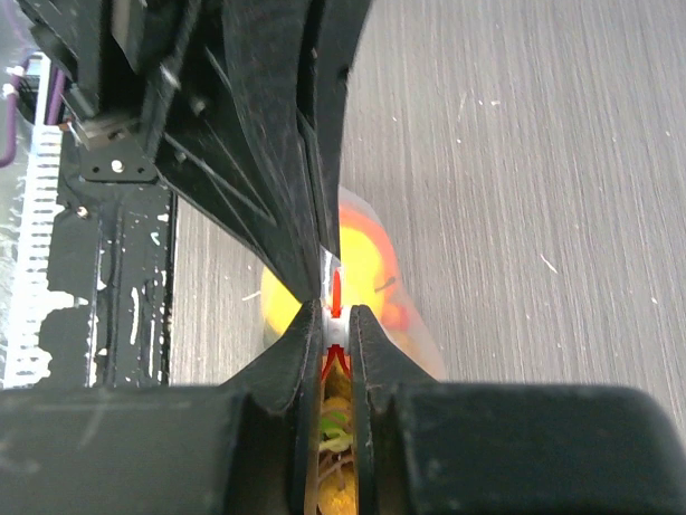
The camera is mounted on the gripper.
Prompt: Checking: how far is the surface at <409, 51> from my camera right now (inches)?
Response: 19.0 inches

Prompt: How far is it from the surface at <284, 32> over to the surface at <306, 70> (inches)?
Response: 0.8 inches

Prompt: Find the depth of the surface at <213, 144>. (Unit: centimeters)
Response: 14.8 centimeters

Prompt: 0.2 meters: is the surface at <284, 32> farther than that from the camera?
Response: no

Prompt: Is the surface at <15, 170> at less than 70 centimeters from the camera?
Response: yes

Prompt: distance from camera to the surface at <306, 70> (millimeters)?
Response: 122 millimeters

